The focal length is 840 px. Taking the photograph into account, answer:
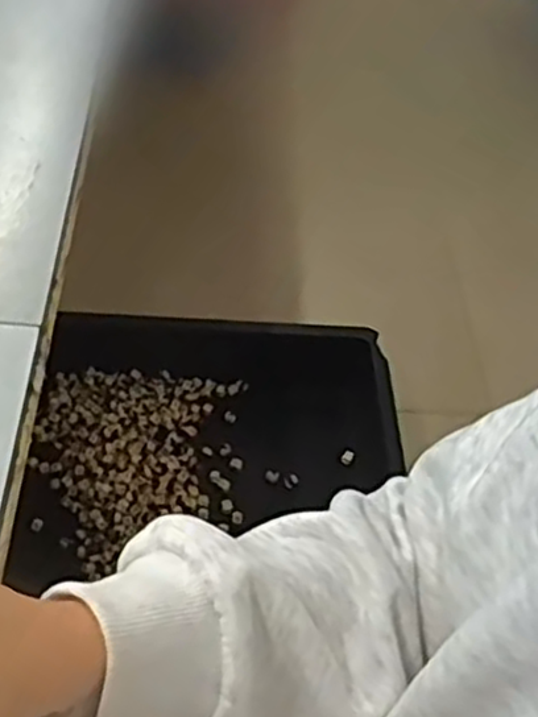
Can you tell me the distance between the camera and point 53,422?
1129 mm

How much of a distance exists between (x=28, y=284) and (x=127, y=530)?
0.63 m

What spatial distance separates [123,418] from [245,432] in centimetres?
17.0

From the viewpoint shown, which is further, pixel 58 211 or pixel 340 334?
pixel 340 334

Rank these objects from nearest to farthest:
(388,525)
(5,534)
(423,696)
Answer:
(423,696) → (5,534) → (388,525)

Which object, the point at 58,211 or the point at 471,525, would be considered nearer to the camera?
the point at 471,525

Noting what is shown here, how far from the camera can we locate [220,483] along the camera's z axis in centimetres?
111.4

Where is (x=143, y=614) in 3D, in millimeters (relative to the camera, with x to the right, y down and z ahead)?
(-50, 100, 333)

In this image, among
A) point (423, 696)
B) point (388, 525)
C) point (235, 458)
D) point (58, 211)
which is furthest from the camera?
point (235, 458)

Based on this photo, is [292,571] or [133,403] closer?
[292,571]

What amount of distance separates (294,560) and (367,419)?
81.9cm

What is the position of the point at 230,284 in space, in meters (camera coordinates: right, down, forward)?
(-0.114, -0.210, 2.340)

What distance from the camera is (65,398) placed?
1.16m

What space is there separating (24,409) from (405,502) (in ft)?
0.64

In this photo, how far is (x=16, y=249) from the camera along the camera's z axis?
1.600 ft

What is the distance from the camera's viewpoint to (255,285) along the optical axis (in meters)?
2.31

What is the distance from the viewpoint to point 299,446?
3.884 ft

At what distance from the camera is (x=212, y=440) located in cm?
115.0

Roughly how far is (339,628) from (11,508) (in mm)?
159

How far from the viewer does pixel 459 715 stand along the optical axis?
0.34 metres

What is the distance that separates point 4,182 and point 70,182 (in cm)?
4.3

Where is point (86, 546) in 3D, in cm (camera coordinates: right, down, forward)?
(-22.8, 23.2, 104.0)

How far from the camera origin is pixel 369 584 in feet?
1.26
